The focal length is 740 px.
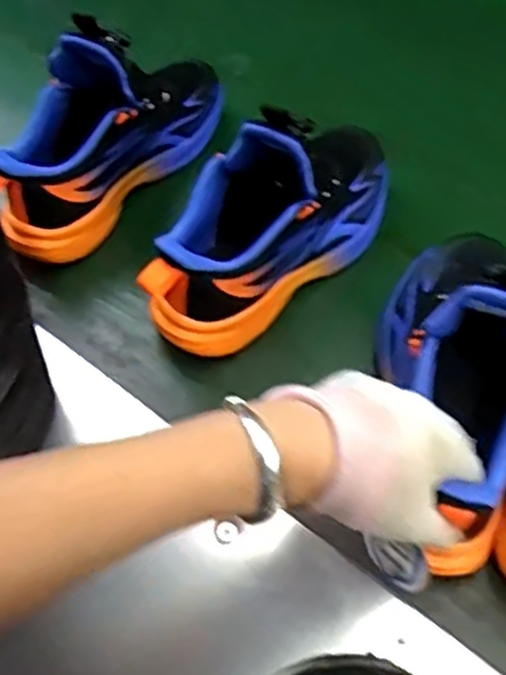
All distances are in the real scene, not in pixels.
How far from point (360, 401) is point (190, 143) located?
37.7cm

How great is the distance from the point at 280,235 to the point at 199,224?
0.061m

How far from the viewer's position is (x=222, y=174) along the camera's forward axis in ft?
1.691

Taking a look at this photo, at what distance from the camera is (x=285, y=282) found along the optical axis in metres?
0.553

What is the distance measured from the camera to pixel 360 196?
0.589 meters

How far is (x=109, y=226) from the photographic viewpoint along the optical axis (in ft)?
2.030

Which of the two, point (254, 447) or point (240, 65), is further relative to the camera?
point (240, 65)

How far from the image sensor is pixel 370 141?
0.616m

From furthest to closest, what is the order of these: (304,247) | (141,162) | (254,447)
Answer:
(141,162) > (304,247) > (254,447)

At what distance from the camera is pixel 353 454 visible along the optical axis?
33.8 cm

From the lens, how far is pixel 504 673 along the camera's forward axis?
0.452 meters

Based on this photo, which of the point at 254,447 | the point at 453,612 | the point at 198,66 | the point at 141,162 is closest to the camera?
the point at 254,447

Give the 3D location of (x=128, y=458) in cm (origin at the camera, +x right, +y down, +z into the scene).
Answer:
(-5.1, 5.0, 30.9)

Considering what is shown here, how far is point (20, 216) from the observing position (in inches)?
22.18

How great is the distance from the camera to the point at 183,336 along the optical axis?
53.4 cm

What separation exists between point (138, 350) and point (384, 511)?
0.838 feet

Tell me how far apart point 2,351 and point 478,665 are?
32.9 cm

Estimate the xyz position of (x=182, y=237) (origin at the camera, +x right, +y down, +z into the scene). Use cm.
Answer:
(-4.9, -7.0, 51.2)

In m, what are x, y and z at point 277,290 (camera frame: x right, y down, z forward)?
(0.018, -0.035, 0.550)

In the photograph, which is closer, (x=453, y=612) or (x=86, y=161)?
(x=453, y=612)

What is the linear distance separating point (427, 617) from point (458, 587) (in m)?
0.027

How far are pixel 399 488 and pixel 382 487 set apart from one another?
1.4cm

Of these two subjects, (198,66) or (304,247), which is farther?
(198,66)
